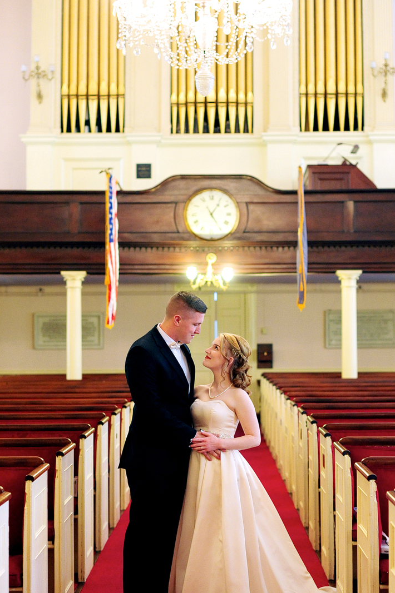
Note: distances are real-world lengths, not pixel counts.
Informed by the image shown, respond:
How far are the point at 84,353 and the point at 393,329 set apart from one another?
17.4 ft

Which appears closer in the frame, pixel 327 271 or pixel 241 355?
pixel 241 355

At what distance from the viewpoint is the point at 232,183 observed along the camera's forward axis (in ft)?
28.2

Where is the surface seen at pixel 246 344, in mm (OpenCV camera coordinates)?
(231, 224, 2978)

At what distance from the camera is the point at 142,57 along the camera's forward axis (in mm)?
10450

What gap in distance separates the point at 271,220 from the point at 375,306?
3.34m

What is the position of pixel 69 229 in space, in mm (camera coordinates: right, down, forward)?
(-1708, -899, 8568)

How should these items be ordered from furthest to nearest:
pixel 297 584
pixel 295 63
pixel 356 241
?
pixel 295 63
pixel 356 241
pixel 297 584

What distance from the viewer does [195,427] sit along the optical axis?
120 inches

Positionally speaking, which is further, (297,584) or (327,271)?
(327,271)

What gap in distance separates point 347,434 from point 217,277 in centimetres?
476

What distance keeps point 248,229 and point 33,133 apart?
13.8 ft

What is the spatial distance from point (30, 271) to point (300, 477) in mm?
5101

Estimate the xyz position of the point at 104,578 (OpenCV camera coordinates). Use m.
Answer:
(-0.55, 1.65, 3.69)

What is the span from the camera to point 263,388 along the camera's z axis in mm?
9127

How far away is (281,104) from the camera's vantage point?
1037cm

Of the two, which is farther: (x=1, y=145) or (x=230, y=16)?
(x=1, y=145)

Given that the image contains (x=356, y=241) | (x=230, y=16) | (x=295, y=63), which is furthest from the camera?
(x=295, y=63)

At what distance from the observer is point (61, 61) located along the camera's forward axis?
10.6m

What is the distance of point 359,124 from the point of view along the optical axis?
34.2ft

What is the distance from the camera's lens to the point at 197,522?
2823mm

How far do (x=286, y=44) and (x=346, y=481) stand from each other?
4.76 m

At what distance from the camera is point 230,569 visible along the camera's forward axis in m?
2.72
